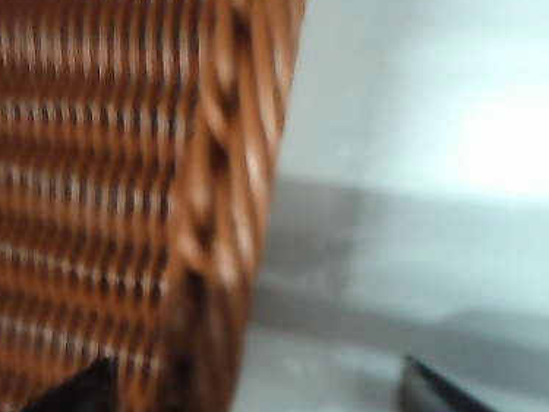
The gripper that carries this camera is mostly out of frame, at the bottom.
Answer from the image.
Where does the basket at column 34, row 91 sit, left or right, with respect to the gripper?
Left

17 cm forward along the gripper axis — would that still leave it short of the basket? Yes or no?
No

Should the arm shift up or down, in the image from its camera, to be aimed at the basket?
Up

